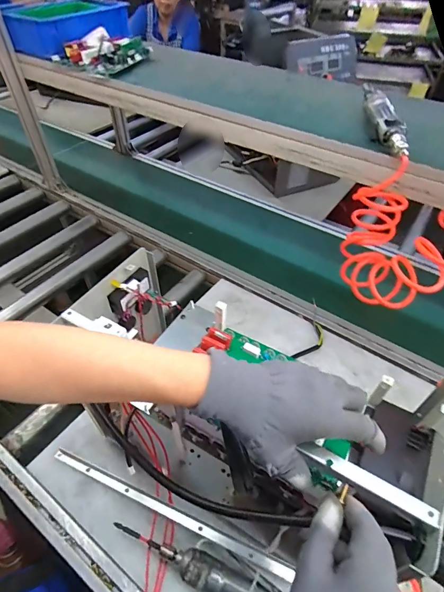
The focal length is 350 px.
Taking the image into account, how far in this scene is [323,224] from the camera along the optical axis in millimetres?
1216

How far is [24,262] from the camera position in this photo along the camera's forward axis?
3.290 ft

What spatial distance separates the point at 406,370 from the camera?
73.9cm

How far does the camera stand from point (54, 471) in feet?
1.996

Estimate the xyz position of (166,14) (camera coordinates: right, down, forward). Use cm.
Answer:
(-29.9, -150.8, 186.7)

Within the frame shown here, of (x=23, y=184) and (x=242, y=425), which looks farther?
(x=23, y=184)

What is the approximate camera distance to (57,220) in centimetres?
115.9

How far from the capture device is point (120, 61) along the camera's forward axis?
824 millimetres

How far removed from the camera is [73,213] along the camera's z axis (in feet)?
3.858

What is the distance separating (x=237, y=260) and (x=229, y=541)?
75.0cm

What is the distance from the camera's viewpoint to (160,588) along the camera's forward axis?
0.498 m

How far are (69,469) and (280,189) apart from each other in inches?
39.47

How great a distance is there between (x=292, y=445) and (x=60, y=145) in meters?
1.489

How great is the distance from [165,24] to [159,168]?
1.069 meters

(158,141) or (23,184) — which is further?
(158,141)

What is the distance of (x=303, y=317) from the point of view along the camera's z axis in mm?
841

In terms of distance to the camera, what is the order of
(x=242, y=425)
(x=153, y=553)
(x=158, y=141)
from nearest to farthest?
(x=242, y=425) → (x=153, y=553) → (x=158, y=141)

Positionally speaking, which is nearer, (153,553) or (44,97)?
(153,553)

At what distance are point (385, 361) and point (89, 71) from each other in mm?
948

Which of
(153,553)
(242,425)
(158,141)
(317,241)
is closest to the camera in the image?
(242,425)

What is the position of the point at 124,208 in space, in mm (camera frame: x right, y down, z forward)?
(-336, -301, 1200)

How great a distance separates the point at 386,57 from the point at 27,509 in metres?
2.893

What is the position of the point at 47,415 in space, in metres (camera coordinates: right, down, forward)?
(-0.344, 0.236, 0.689)
